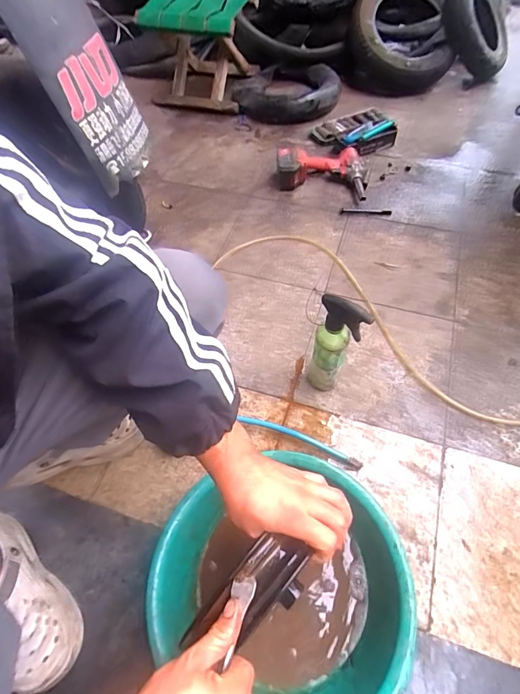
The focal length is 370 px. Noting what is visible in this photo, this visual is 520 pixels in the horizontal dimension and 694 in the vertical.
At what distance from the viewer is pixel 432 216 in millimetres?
1039

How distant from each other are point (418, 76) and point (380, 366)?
124.3cm

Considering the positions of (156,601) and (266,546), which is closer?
(266,546)

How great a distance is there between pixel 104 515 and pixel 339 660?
0.442 m

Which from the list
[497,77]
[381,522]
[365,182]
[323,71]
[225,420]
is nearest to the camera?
[225,420]

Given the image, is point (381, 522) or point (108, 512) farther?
point (108, 512)

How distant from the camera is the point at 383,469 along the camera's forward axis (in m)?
0.689

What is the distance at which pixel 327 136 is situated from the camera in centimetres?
122.7

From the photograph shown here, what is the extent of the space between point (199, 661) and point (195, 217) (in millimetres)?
988

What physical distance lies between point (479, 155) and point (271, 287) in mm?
887

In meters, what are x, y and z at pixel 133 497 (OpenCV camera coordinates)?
(-0.233, 0.277, 0.688)

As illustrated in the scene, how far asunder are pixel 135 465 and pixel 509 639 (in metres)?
0.656

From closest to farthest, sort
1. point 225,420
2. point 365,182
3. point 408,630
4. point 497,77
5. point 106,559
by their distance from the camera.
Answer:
point 225,420
point 408,630
point 106,559
point 365,182
point 497,77

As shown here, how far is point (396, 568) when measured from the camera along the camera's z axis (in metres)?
0.517

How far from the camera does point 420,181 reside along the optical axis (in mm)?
1122

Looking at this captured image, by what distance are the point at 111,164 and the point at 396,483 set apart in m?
0.755

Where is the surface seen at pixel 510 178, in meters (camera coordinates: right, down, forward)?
(0.757, -0.510, 1.135)

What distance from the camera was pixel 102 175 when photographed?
26.20 inches

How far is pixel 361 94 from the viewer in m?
1.352

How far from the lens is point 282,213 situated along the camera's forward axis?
1060 mm

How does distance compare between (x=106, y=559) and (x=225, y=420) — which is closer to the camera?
(x=225, y=420)

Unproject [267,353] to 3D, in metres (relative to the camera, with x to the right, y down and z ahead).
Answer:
(0.016, 0.014, 0.834)

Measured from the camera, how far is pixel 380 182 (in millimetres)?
1128
